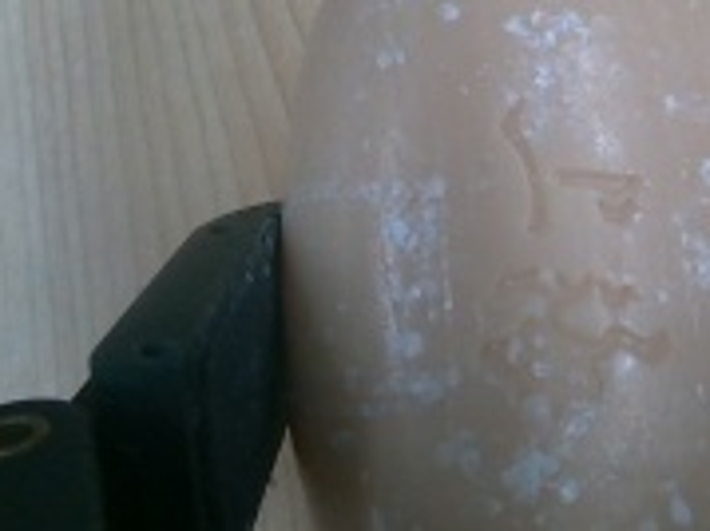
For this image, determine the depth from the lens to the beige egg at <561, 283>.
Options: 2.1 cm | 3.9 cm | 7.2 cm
7.2 cm
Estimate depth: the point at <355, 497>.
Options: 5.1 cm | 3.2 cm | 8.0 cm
8.0 cm
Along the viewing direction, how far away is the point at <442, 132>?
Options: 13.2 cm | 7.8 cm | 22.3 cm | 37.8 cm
7.8 cm
